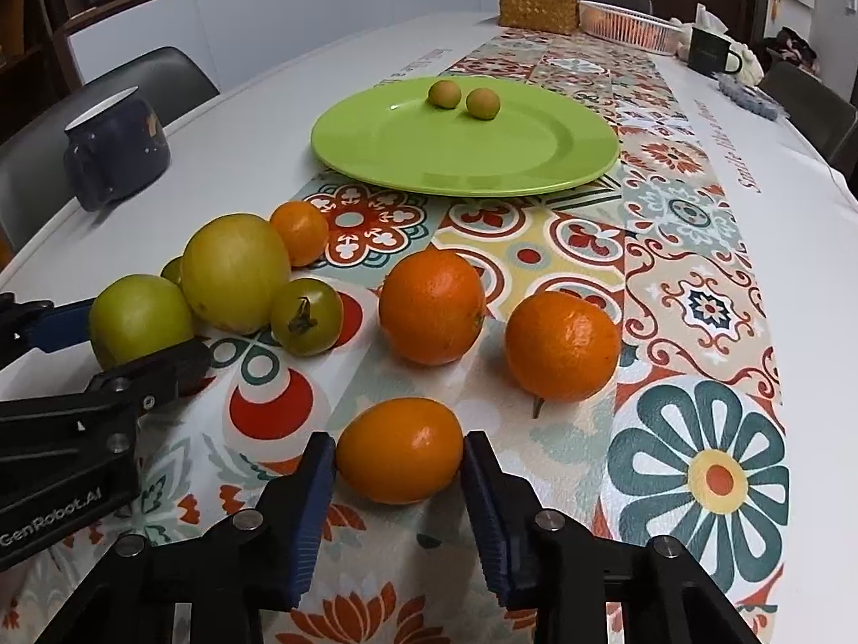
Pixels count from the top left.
How far from the orange located at 400,452 is the dark blue mug located at 117,153?
A) 0.330 m
B) 1.257 m
C) 2.452 m
D) 0.645 m
A
Can you estimate how wide the orange located at 400,452 actually is?
A) 0.017 m
B) 0.076 m
C) 0.008 m
D) 0.036 m
D
Please tell me the depth of the orange located at 400,452 as seen from the camera.
A) 0.217 m
B) 0.441 m
C) 0.106 m
C
Find the depth of the wicker box located at 537,8.
A) 1.264 m
B) 0.602 m
C) 2.654 m
B
